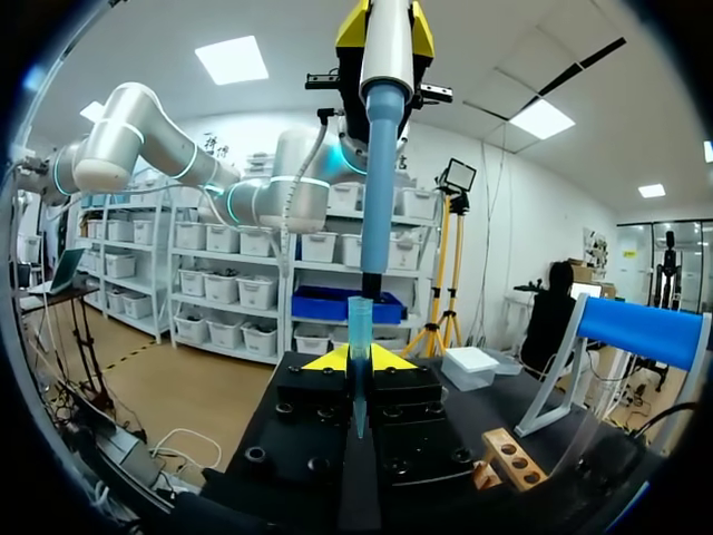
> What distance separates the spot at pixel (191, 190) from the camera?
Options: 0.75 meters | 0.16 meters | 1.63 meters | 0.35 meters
1.63 meters
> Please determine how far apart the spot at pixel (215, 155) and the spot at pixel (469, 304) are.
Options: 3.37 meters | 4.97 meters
3.37 meters
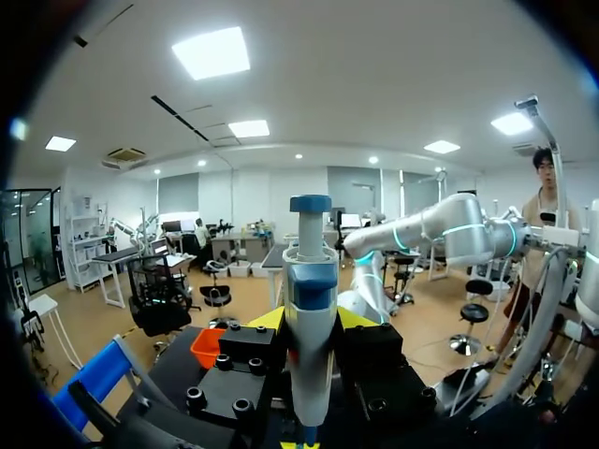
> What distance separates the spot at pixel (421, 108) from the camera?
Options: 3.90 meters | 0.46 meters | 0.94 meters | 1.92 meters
1.92 meters
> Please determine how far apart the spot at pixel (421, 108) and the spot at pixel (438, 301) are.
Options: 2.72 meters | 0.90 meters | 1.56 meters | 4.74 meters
2.72 meters
